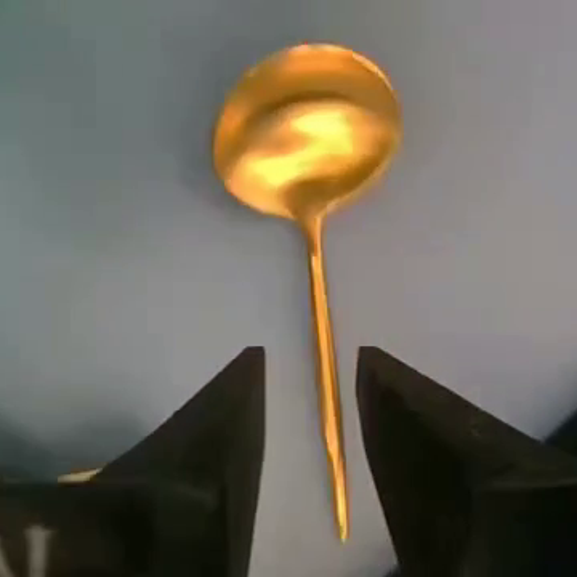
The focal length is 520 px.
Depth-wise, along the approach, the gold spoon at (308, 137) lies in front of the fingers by 4.5 cm.
